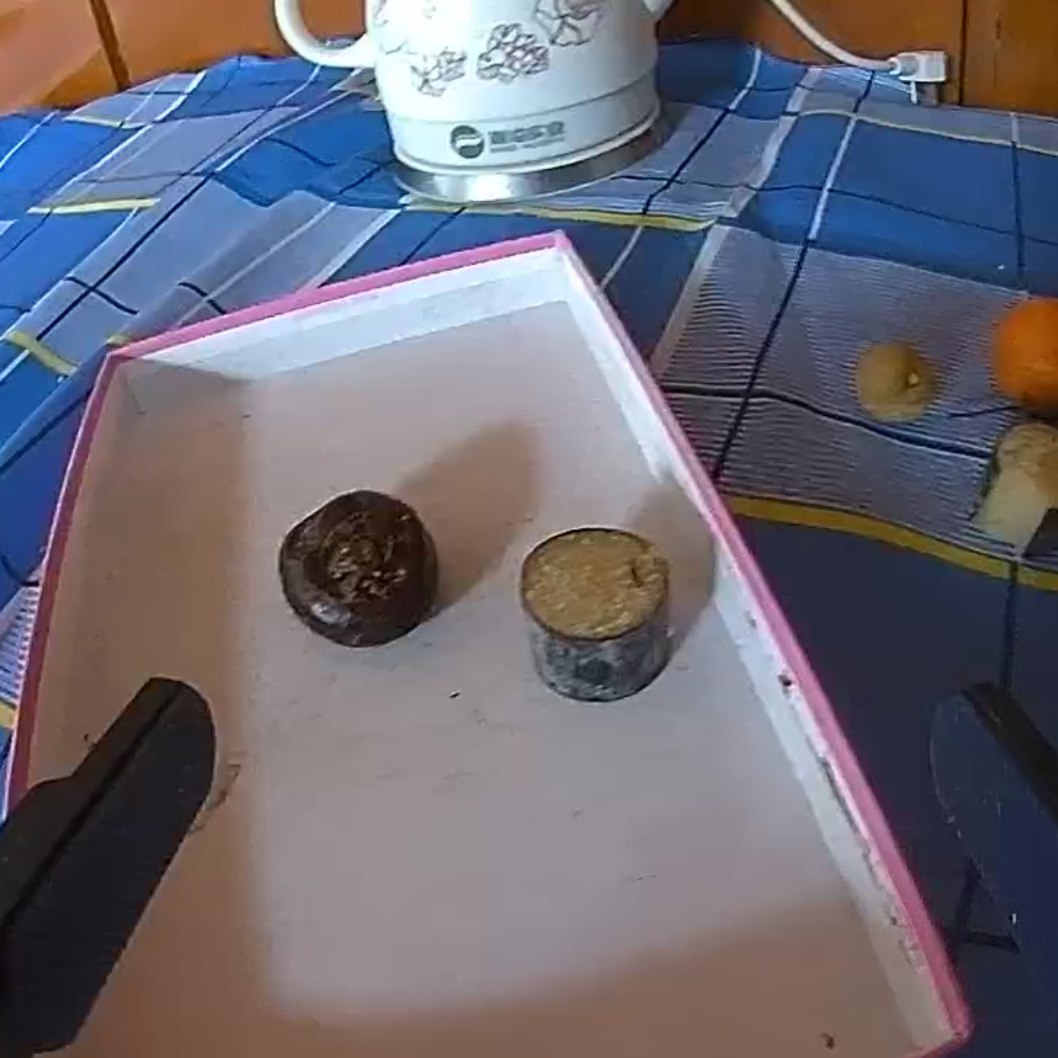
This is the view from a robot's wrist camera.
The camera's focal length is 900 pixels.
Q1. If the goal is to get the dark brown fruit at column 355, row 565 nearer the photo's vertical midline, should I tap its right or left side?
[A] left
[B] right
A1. [A] left

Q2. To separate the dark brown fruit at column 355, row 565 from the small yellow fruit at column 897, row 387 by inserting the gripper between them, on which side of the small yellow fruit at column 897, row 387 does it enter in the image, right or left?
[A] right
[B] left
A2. [B] left

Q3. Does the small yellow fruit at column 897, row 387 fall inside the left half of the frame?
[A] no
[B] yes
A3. [A] no

